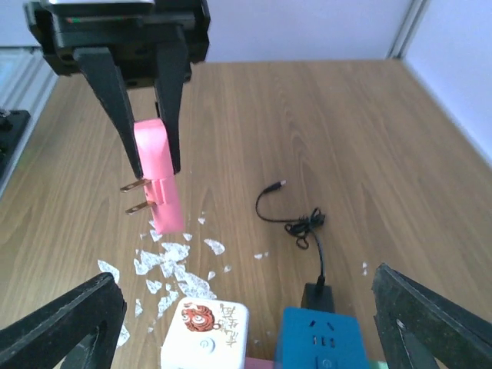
**Which side of centre, left or right, is the only one the pink plug at (x=161, y=201) is present in?**
left

**If fog creeps into the image from the top edge, which of the blue socket cube at (x=323, y=343) or the pink plug at (x=161, y=201) is swallowed first?**
the pink plug

**To place a cup beside the black adapter at (x=318, y=295) on the side away from the pink plug at (x=161, y=201), should it go left or right of the black adapter at (x=318, y=295) in the image?**
right

**If this photo were rotated 180 degrees, would the blue socket cube at (x=323, y=343) end up right of centre?**
no

**Reading the image from its top edge downward, does the blue socket cube at (x=323, y=343) come before the pink plug at (x=161, y=201)?**
no

